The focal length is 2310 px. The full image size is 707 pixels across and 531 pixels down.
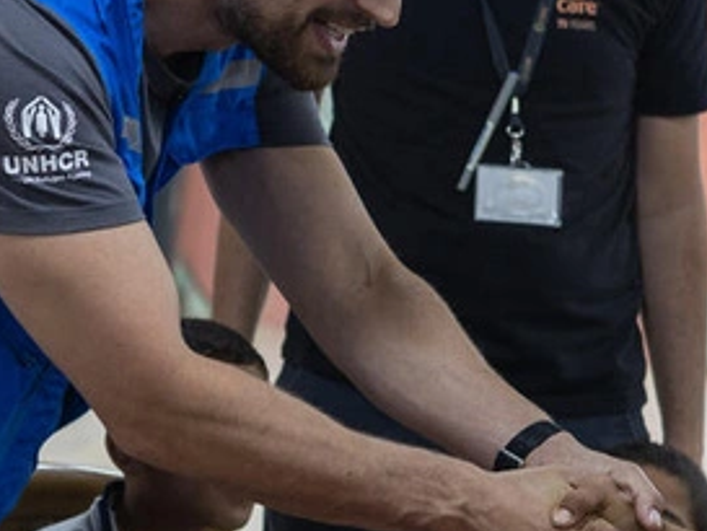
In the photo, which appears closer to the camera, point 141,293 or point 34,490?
point 141,293

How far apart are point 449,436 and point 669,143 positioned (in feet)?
2.45

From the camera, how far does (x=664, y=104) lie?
3068 mm

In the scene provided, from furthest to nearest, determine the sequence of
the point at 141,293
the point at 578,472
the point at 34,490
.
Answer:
1. the point at 34,490
2. the point at 578,472
3. the point at 141,293

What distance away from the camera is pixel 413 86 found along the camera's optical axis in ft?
9.74

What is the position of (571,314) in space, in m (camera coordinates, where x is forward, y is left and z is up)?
(2.96, -0.28, -0.06)

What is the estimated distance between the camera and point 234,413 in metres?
2.01

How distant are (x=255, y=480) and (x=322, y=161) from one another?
0.48m

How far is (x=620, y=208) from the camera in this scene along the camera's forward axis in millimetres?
3069

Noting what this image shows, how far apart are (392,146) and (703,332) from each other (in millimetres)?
518

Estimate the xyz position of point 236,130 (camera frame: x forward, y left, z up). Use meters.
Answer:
(2.32, 0.12, 0.14)

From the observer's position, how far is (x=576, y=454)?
240 cm

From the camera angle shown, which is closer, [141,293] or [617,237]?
[141,293]

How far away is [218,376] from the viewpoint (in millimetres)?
2004

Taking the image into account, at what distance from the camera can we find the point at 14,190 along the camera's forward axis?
1.88 metres

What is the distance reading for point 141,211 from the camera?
6.61ft

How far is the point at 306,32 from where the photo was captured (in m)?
2.06

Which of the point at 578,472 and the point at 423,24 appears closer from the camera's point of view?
the point at 578,472

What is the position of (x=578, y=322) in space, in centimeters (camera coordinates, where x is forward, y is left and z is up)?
(297, -29, -7)

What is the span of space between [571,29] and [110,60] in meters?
1.05

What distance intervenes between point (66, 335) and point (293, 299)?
0.64 meters

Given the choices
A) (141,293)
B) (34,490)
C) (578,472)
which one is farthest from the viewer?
(34,490)

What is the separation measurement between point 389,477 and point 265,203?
0.45 metres
